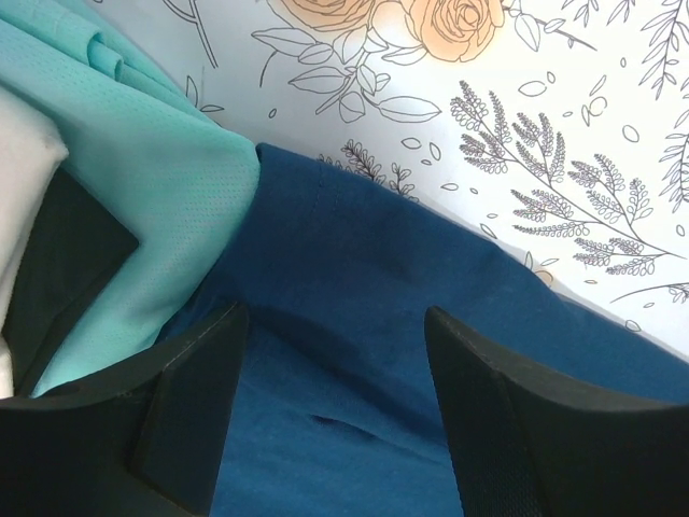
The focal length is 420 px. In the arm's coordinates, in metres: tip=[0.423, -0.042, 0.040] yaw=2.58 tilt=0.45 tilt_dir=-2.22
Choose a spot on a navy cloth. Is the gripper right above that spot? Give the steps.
Navy cloth: at (338, 264)
Going straight down, the gripper lands at: (331, 298)
Offset right in the picture ≈ 0.003 m
Offset up in the picture ≈ 0.015 m
Picture right, in the arm's axes = (cos(yaw), sin(yaw)) = (cos(2.58), sin(2.58)) = (-0.846, 0.533)
Picture up, in the arm's axes = (-sin(yaw), cos(yaw)) = (-0.533, -0.846)
Move = offset right * picture right + offset up * picture up = 0.003 * (-0.846, 0.533) + 0.015 * (-0.533, -0.846) = (-0.011, -0.011) m
Goal = tip + move = (0.423, -0.042) + (-0.011, -0.011) = (0.412, -0.053) m
Distance to move = sqrt((-0.011)^2 + (-0.011)^2) = 0.016 m
Lined up (within 0.02 m)? 0.016 < 0.02, so yes
